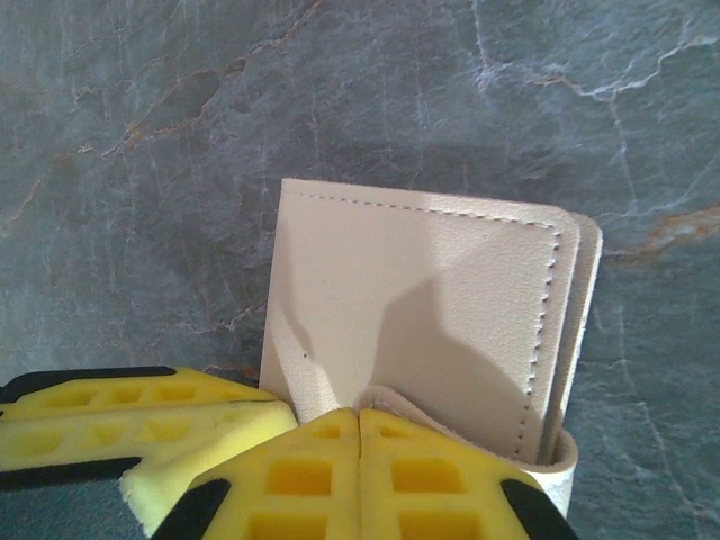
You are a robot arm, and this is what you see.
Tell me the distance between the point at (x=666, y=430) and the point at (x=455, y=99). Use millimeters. 81
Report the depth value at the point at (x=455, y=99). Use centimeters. 10
